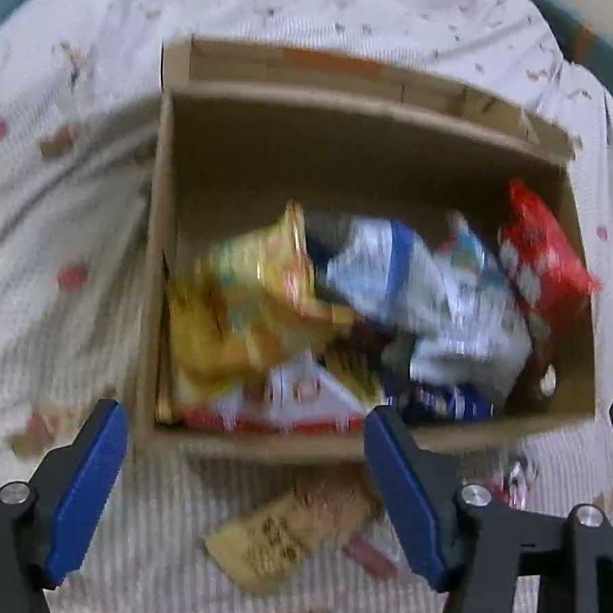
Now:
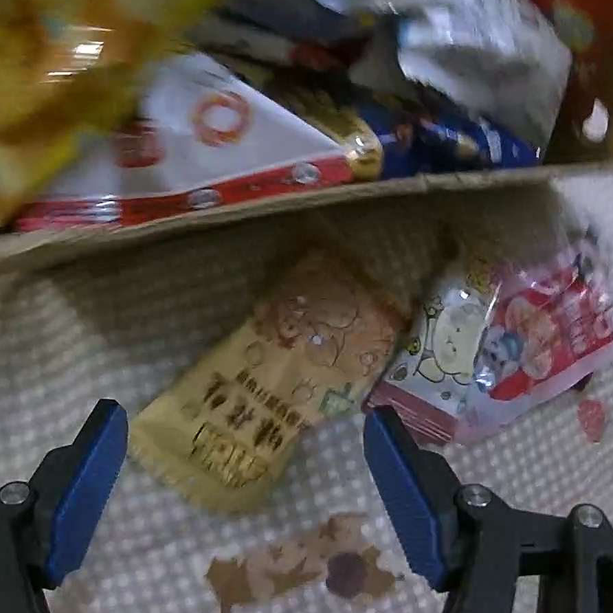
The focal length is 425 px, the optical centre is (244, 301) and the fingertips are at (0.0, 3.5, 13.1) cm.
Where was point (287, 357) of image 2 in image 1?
[307, 513]
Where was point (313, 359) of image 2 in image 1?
[321, 516]
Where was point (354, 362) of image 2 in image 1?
[344, 521]
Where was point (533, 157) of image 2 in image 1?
[488, 412]
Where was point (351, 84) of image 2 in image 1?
[381, 361]
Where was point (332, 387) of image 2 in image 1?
[328, 533]
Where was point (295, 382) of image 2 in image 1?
[309, 527]
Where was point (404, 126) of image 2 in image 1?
[405, 393]
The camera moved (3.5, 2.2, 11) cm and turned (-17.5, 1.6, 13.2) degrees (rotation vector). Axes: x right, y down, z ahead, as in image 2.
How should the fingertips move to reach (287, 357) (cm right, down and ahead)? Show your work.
Same point in image 1: (307, 513)
Lens distortion: too large to triangulate
Depth by eye: about 13.8 cm
Right of the camera = (x - centre x) * depth / focal length = (287 - 244) * 13.8 / 425 = 1.4 cm
Down from the camera = (y - centre y) * depth / focal length = (357 - 301) * 13.8 / 425 = 1.8 cm
From the fingertips = (right, down, depth) - fingertips = (1.4, 1.8, 13.8) - (0.0, 3.5, 13.1) = (1.4, -1.7, 0.7) cm
If I closed now, would that point be between the fingertips? maybe
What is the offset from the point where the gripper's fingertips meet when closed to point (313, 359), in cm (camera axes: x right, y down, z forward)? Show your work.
Same point in image 1: (321, 516)
Lens distortion: too large to triangulate
Depth by eye: about 14.1 cm
Right of the camera = (x - centre x) * depth / focal length = (313 - 244) * 14.1 / 425 = 2.3 cm
Down from the camera = (y - centre y) * depth / focal length = (359 - 301) * 14.1 / 425 = 1.9 cm
From the fingertips = (right, down, depth) - fingertips = (2.3, 1.9, 14.1) - (0.0, 3.5, 13.1) = (2.3, -1.6, 1.0) cm
If I closed now, would that point be between the fingertips? maybe
